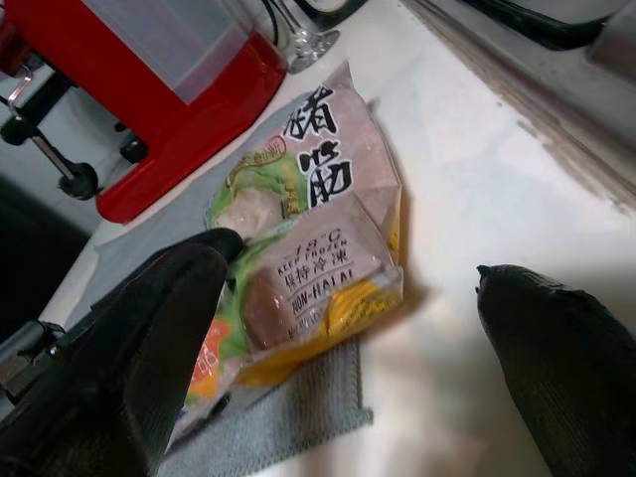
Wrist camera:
Is pixel (434,291) or is pixel (115,253) the farther one from the camera?
Pixel (115,253)

Camera-to-pixel (286,71) range?
~42.5 centimeters

How far off is pixel (82,389) from whoever took this picture?
~5.5 centimeters

Is pixel (542,325) nearer than 4 centimeters to the camera or not? (Y/N)
N

how far away is pixel (556,263) from the camera in this shot
~10.4 centimeters

What is the distance between the camera and pixel (556,185)?
~11.9 centimeters

